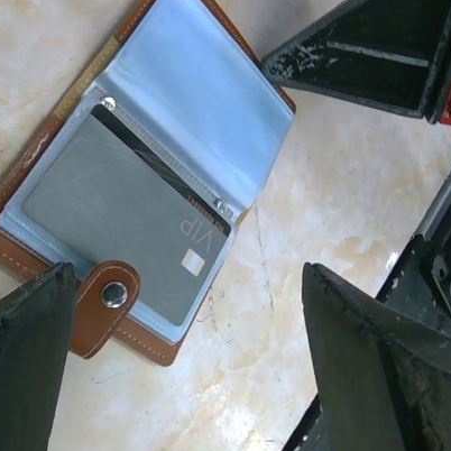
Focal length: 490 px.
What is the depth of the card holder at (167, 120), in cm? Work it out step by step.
Physical size ≈ 9.9 cm
Opposite edges: (57, 104), (234, 235)
Size in pixels = √((234 − 57)² + (235 − 104)²) = 220 px
Distance from the camera = focal length × physical size / size in pixels = 490 × 9.9 / 220 = 22.1 cm
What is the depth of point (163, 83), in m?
0.21
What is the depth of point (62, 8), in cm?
19.5
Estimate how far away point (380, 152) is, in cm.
32.5
